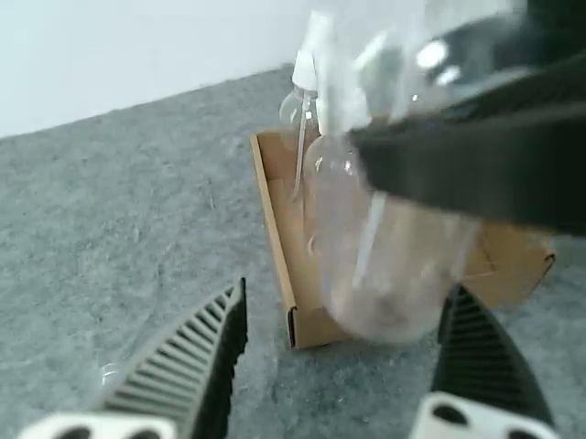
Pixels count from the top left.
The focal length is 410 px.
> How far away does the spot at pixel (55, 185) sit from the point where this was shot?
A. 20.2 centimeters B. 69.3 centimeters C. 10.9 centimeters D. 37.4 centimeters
D
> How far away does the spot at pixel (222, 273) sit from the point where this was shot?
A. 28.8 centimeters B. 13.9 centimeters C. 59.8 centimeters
A
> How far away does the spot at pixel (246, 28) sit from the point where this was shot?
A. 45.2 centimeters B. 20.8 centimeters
A
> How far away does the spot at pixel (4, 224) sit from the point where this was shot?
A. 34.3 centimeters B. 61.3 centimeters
A
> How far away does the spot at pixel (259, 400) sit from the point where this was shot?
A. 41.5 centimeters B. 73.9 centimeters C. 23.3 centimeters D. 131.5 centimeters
C
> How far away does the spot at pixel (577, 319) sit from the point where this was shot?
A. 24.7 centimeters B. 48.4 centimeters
A
